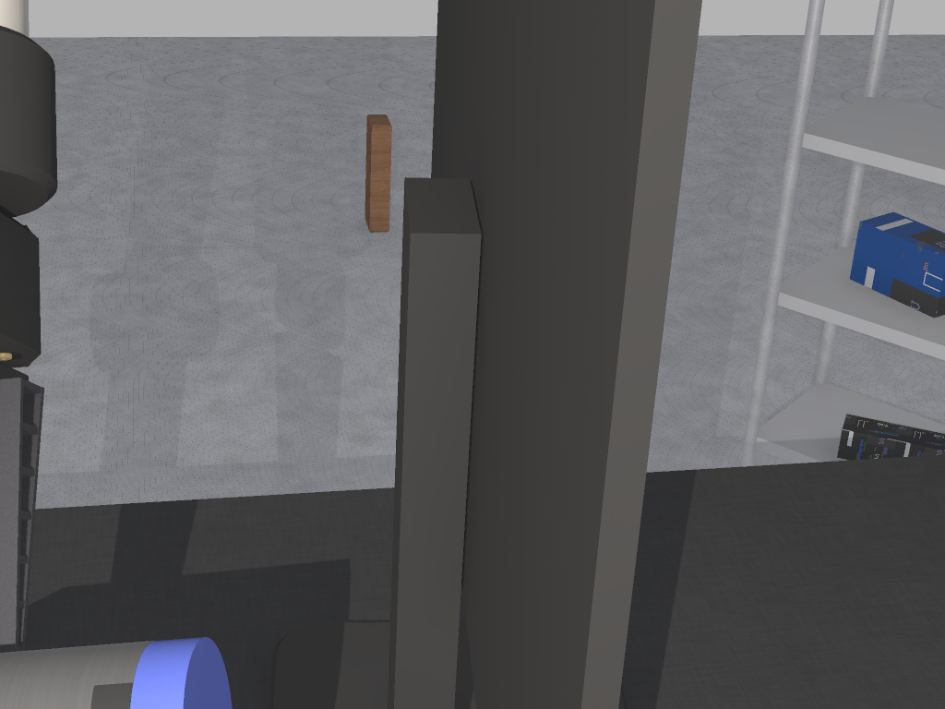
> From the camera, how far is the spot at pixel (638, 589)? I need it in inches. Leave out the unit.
32.9
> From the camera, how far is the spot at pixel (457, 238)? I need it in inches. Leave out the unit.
21.3
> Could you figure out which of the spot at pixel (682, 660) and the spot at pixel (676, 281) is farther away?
spot at pixel (676, 281)
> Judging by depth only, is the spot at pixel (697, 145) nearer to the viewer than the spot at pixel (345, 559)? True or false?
false
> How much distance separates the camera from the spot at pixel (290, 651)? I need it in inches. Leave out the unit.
29.8
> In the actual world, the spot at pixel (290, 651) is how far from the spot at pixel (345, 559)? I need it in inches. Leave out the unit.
3.8
